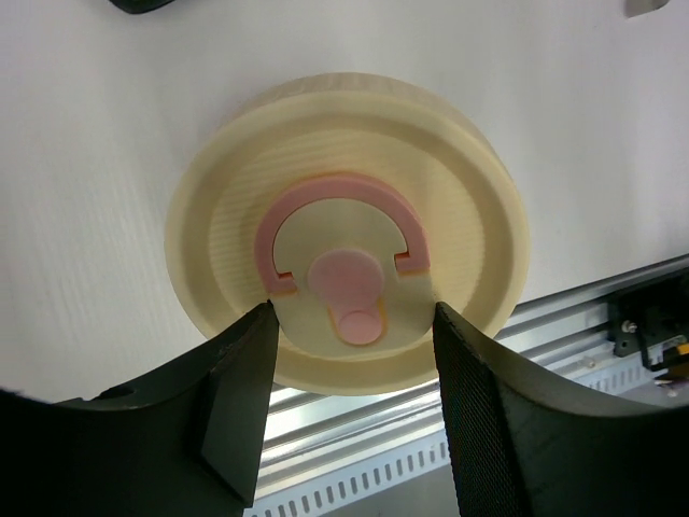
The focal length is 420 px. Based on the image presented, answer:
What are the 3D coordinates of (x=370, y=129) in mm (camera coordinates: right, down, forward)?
(5, -33, 108)

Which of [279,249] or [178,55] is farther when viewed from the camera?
[178,55]

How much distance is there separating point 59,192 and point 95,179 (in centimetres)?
2.2

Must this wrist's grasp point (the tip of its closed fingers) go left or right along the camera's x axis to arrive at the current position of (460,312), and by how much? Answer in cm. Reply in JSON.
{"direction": "right", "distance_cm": 3.7}

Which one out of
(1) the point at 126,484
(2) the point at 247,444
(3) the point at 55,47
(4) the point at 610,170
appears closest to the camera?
(1) the point at 126,484

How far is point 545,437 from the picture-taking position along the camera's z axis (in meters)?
0.061

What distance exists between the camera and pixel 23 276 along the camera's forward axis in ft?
0.854

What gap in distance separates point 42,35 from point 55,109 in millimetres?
40

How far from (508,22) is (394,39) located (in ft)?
0.322

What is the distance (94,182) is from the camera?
26.2 centimetres

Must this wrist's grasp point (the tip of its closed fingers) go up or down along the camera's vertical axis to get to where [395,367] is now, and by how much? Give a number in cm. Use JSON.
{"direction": "down", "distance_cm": 2.2}

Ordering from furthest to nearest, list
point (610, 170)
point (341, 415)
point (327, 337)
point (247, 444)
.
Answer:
point (610, 170) → point (341, 415) → point (327, 337) → point (247, 444)

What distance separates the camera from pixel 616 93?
37.0 centimetres

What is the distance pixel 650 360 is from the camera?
432mm

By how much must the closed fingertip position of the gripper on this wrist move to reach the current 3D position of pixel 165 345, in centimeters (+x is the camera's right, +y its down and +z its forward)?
(-13.1, 4.1, 14.6)

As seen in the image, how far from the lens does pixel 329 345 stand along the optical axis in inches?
5.71

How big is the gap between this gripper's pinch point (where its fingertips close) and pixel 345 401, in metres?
0.221

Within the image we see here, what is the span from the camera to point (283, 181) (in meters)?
0.118

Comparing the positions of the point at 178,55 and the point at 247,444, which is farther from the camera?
the point at 178,55

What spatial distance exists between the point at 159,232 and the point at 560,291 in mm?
350

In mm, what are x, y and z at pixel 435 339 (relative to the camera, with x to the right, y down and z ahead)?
(30, 28, 147)

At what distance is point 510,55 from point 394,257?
0.286 meters

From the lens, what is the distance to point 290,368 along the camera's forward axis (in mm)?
160

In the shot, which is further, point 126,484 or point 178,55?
point 178,55

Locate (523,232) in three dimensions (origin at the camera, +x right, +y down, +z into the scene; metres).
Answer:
(0.050, -0.008, 0.121)

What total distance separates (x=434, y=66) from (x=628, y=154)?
0.705 ft

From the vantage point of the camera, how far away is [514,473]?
0.074 meters
